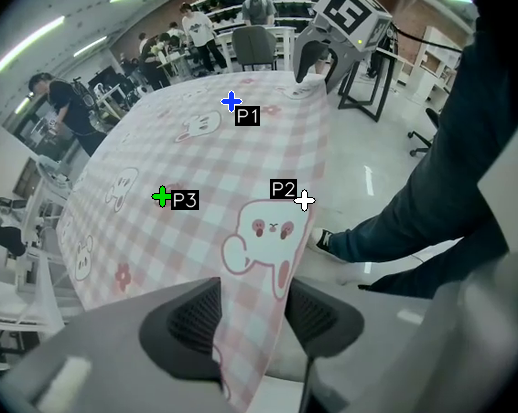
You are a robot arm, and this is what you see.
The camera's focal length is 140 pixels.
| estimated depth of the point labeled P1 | 0.235 metres. |
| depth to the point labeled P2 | 0.131 metres. |
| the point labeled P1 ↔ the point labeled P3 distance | 0.227 metres. |
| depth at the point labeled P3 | 0.153 metres. |
